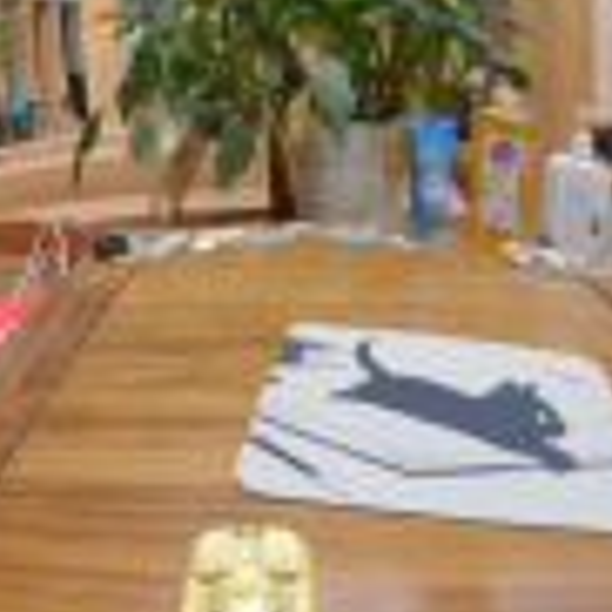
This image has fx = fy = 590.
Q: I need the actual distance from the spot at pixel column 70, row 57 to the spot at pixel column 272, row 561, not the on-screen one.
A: 307 inches.
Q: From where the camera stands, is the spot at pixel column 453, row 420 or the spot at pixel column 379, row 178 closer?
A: The spot at pixel column 453, row 420.
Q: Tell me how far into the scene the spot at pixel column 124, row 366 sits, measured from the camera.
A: 17 inches.
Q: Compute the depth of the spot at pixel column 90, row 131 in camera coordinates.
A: 44 inches.
